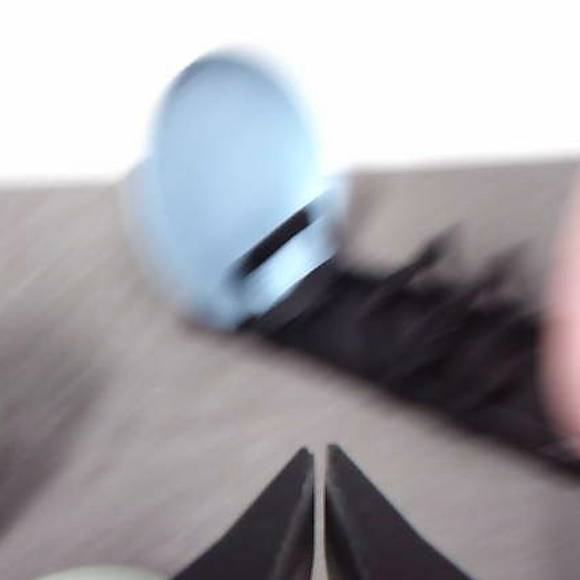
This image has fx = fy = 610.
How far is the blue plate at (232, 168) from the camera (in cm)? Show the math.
Real size ~ 17.7 cm
Edge pixels: (158, 111), (301, 276)
Apparent size = sqrt((301 - 158)**2 + (276 - 111)**2) = 218 px
Distance from the camera = focal length * real size / apparent size = 610 * 17.7 / 218 = 49.5 cm
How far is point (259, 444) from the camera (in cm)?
41.7
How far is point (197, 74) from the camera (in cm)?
42.8
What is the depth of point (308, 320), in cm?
49.6
